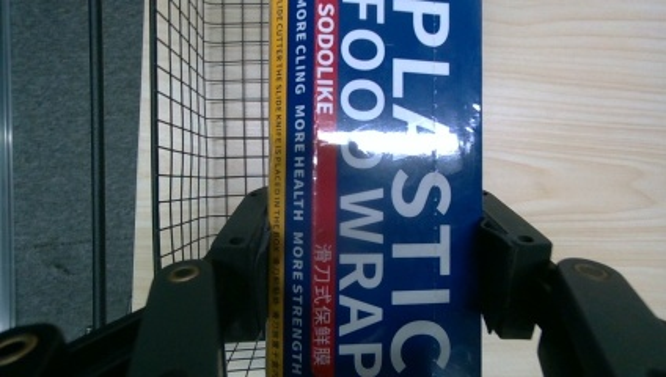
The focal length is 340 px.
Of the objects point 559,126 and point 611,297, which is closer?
point 611,297

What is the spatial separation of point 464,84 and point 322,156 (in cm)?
4.0

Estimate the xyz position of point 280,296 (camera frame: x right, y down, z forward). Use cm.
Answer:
(-1.3, 2.5, 8.1)

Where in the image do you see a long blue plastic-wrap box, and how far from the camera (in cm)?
(376, 181), 8.1 cm

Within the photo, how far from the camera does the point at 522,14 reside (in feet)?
0.79

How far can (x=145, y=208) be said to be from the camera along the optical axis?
22.8 cm

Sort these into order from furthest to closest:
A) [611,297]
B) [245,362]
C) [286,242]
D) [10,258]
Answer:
[10,258]
[245,362]
[286,242]
[611,297]

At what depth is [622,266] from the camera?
249 millimetres

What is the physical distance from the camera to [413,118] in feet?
0.27

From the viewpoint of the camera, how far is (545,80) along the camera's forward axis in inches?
9.53

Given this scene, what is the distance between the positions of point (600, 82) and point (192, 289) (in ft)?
0.99

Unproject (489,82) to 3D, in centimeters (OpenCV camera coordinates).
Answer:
(11.0, -7.5, 23.9)

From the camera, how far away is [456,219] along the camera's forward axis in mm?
83

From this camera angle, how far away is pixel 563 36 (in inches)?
9.53

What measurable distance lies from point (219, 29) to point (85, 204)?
0.84 meters

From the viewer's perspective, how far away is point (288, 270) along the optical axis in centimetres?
8.1

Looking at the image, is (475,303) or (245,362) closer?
(475,303)

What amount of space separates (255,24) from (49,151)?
0.89m
